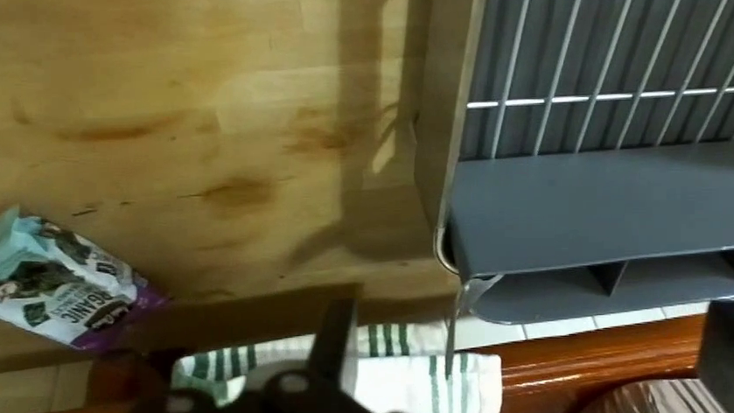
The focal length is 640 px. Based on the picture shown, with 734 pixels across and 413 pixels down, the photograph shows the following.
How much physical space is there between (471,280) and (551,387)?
17.1cm

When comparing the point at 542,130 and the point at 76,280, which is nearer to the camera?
the point at 542,130

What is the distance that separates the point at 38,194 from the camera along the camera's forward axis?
0.47 metres

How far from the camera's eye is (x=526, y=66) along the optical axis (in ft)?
1.29

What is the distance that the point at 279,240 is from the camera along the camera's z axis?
0.54 m

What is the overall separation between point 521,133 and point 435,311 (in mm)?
273

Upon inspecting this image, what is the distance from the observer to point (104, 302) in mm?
508

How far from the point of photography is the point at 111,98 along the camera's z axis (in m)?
0.42

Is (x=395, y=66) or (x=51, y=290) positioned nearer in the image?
(x=395, y=66)

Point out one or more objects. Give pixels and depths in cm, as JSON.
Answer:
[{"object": "raised dark wood ledge", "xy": [627, 339], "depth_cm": 47.8}, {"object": "fork", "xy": [450, 345], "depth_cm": 45.3}, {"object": "striped towel", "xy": [401, 390], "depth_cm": 44.5}]

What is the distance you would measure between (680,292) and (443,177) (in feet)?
0.62

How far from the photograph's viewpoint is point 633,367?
0.47 m

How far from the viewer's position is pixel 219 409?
0.370 ft

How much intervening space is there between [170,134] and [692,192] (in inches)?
13.72

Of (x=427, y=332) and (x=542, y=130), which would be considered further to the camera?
(x=427, y=332)

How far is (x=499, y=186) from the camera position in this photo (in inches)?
16.10

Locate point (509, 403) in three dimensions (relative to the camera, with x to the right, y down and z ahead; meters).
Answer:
(0.109, 0.151, 0.477)

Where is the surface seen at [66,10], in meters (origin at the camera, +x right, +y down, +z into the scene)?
(-0.168, -0.109, 0.380)
